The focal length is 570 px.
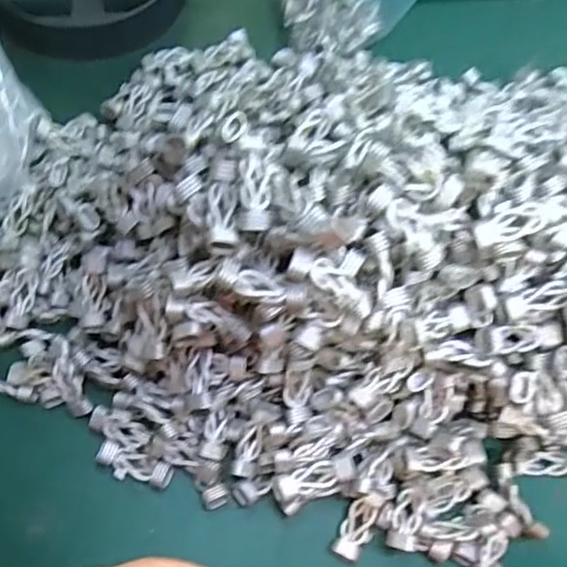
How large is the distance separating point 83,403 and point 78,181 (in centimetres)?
14.1

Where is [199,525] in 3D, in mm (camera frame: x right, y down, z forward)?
(-49, 143, 317)

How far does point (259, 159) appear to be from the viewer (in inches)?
11.32

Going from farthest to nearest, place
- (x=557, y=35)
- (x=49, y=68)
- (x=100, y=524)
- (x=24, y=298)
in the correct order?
(x=557, y=35) → (x=49, y=68) → (x=24, y=298) → (x=100, y=524)

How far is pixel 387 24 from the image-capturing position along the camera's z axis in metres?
0.470

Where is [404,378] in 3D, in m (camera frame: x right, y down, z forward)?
(0.064, 0.053, 0.318)

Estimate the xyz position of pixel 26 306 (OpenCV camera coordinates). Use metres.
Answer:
(-0.161, 0.014, 0.340)

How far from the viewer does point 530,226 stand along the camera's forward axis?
0.301 meters

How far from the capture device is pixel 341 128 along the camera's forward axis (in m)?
0.331

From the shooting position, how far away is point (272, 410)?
319 millimetres

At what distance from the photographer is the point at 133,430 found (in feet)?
1.072

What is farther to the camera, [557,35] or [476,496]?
[557,35]

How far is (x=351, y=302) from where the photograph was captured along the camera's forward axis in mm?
277

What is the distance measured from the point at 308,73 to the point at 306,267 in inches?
6.89

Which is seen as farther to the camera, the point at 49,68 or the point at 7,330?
the point at 49,68

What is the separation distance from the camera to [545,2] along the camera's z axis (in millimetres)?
552

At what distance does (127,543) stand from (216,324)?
144mm

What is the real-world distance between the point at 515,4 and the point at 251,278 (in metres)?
0.405

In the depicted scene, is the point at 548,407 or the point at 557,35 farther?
the point at 557,35

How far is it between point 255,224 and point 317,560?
19.3 centimetres

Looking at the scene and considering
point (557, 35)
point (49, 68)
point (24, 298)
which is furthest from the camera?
point (557, 35)

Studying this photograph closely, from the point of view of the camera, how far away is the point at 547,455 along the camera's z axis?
361mm

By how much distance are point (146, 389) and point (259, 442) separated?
0.073 metres
